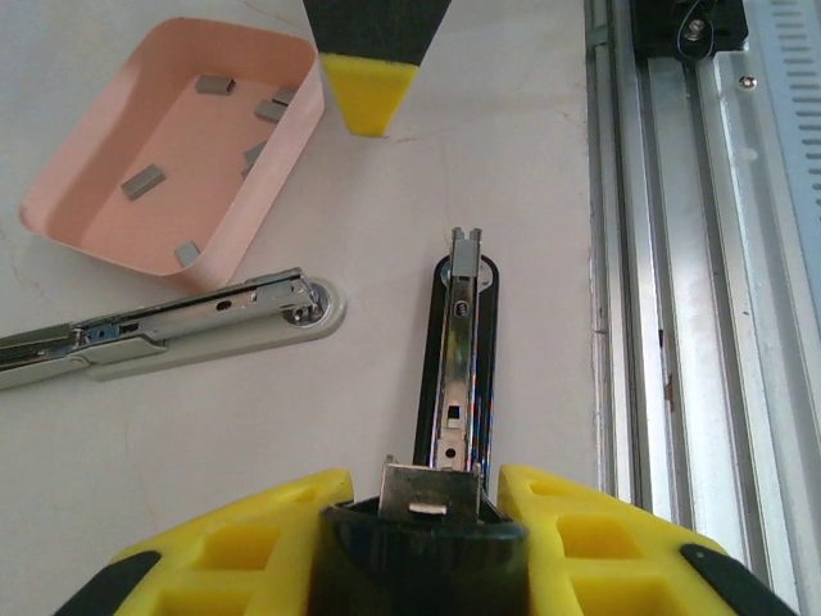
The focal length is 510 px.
Give your best guess for how wide the shallow pink tray is.
I'd estimate 0.134 m.
